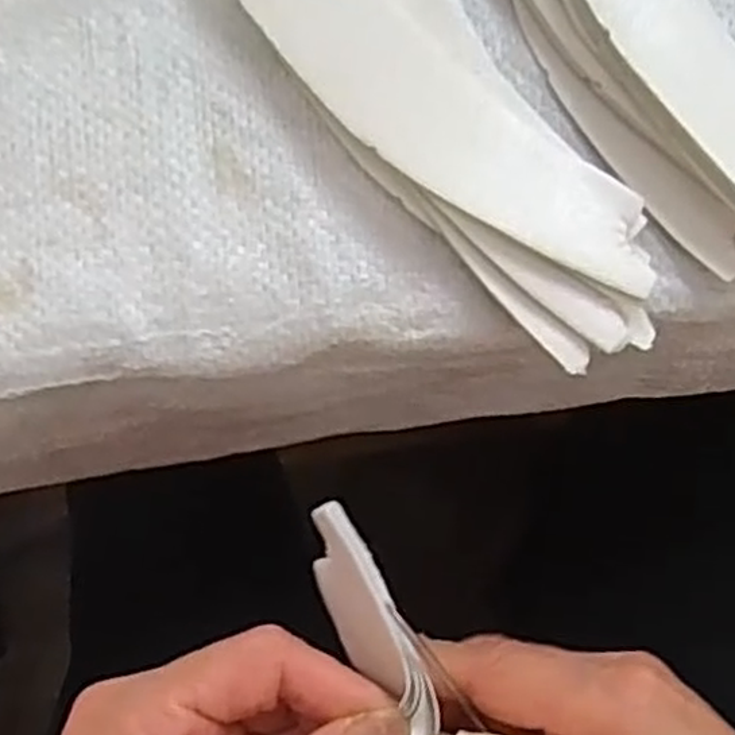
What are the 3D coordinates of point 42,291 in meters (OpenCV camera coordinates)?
(-0.089, -0.020, 0.277)

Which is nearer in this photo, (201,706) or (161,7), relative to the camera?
(201,706)

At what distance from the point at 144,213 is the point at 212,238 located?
0.02 m

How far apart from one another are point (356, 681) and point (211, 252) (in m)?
0.13

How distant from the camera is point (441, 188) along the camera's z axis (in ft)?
0.86

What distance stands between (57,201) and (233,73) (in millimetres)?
62

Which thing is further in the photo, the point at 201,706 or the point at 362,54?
the point at 362,54

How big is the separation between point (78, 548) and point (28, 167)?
715mm

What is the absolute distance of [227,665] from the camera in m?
0.22

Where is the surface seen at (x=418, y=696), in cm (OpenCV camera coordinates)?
(1.2, 7.8, 21.2)

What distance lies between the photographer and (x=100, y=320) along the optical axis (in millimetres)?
275

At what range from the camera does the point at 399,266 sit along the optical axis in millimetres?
274

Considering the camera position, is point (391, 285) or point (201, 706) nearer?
point (201, 706)

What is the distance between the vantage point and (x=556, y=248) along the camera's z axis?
0.26 metres

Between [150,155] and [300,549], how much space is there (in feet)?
2.19

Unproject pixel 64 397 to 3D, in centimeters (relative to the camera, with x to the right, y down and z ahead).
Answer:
(-8.8, 1.0, 28.7)

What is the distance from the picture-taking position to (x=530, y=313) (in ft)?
0.85

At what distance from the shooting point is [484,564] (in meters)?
0.83

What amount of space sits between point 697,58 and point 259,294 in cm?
14.2

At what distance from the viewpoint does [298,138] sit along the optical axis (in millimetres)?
282

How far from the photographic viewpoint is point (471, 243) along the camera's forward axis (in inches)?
10.32
